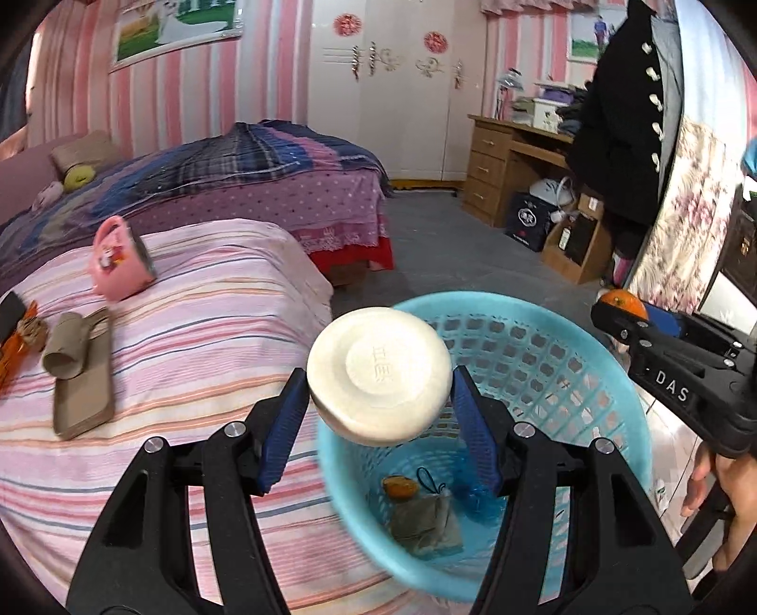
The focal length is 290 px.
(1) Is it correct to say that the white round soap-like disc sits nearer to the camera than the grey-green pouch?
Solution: yes
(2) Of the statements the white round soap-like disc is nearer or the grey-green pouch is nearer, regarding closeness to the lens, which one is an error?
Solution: the grey-green pouch is nearer
